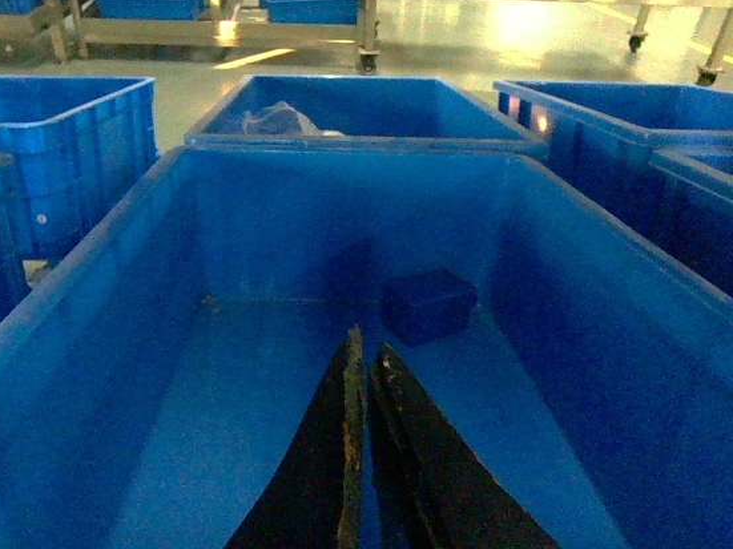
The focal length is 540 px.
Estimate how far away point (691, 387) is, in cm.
25.7
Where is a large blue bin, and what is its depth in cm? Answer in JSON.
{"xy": [462, 124], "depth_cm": 76.0}
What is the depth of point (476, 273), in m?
0.519
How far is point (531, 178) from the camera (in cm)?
44.4
